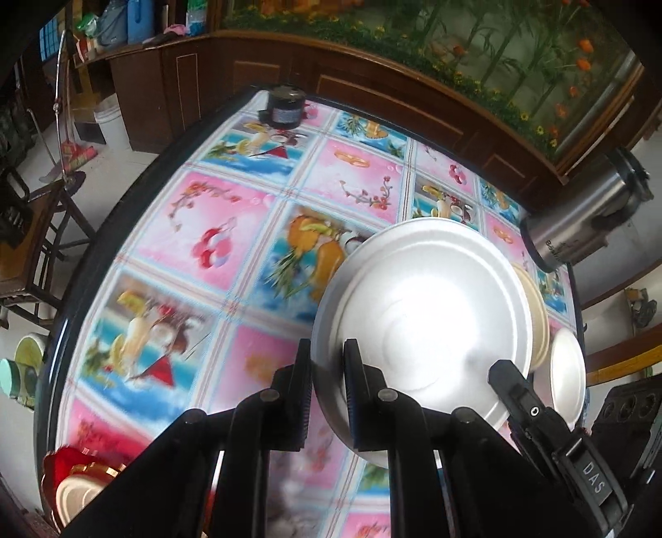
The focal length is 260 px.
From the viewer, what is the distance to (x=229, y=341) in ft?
0.676

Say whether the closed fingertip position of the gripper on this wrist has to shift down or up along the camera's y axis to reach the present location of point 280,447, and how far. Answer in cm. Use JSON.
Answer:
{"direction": "down", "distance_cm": 1.7}

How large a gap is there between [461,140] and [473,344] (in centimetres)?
115.3

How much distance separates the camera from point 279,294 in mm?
234

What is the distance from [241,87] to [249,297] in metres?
1.199

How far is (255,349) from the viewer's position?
0.685ft

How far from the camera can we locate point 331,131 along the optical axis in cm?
35.7

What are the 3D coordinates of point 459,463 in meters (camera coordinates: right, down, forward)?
(0.036, 0.050, 0.049)

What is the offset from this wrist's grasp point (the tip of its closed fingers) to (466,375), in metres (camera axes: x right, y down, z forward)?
(0.089, 0.026, 0.008)

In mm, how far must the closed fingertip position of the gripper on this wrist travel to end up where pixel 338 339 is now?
19

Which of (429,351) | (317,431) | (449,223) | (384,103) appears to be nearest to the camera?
(449,223)

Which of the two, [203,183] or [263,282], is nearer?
[263,282]

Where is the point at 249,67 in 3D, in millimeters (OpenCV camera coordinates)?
(-352, -954, 801)

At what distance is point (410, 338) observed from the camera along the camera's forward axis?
143 mm

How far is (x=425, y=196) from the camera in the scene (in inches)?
13.52

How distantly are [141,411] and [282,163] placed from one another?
12.67 inches

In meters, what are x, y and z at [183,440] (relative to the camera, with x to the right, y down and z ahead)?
(-0.042, 0.046, 0.054)

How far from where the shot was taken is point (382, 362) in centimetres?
13.7

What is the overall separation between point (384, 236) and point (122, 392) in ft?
0.821

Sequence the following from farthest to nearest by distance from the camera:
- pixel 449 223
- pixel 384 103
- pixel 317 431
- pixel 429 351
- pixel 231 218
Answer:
pixel 384 103
pixel 231 218
pixel 317 431
pixel 429 351
pixel 449 223

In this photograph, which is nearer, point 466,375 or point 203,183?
point 466,375

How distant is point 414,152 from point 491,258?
1.097 feet

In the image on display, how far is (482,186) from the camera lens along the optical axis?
40.5 centimetres

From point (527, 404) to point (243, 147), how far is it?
1.292 feet

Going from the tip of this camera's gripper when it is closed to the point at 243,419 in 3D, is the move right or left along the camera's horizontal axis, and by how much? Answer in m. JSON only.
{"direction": "left", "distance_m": 0.025}

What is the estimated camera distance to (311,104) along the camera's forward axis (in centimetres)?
37.8
